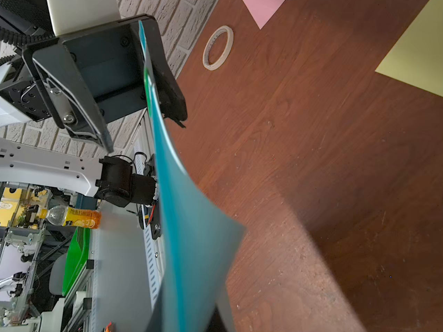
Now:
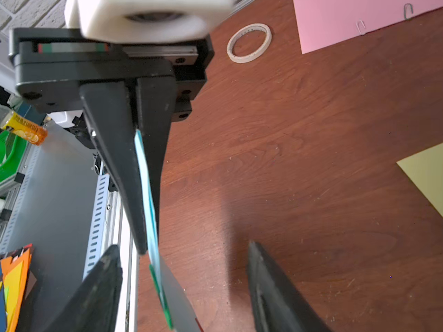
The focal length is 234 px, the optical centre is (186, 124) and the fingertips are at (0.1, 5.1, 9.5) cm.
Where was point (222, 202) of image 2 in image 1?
[242, 198]
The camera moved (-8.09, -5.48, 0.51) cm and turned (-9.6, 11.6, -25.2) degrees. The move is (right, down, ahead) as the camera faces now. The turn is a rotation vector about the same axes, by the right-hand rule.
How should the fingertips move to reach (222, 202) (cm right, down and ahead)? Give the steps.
Match in image 1: (242, 198)
Lens distortion: small
With the camera's turn undone = (242, 198) rotated by (9.6, -11.6, 25.2) degrees = (167, 163)
Parallax in x = 167 − 222 = -55 px
Pixels from centre = 167 − 186 = -19 px
Depth = (focal length × move right − pixels from centre × move ahead) ÷ parallax = (234 × (-8.09) − (-19) × 0.51) ÷ (-55) = (-1893.06 − (-9.69)) ÷ (-55) = -1883.37 ÷ (-55) = 34.2 cm
Right of the camera ≈ 5.3 cm
Down from the camera ≈ 10.6 cm
Offset = (right, down, depth) − fingertips = (5.3, 10.6, 34.2) − (0.1, 5.1, 9.5) = (5.2, 5.5, 24.7) cm
Would the fingertips close on that exact spot? no
